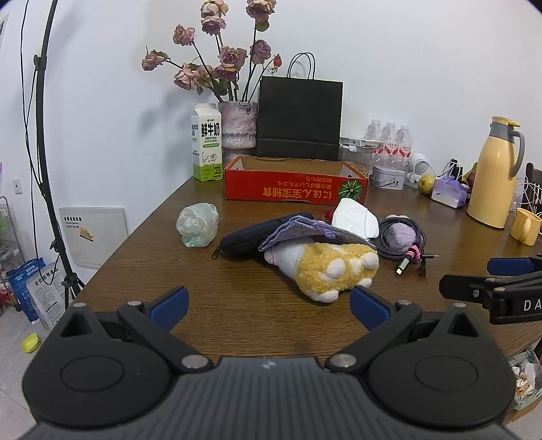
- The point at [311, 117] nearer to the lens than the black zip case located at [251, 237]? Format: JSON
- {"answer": false}
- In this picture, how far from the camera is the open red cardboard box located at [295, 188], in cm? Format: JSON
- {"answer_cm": 55.9}
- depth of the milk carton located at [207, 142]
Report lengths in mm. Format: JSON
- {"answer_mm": 693}
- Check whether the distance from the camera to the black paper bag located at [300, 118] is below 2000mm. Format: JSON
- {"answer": true}
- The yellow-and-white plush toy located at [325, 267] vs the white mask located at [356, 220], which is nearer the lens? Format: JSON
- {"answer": "yellow-and-white plush toy"}
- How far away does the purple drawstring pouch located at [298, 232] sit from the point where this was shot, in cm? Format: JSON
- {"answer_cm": 27.7}
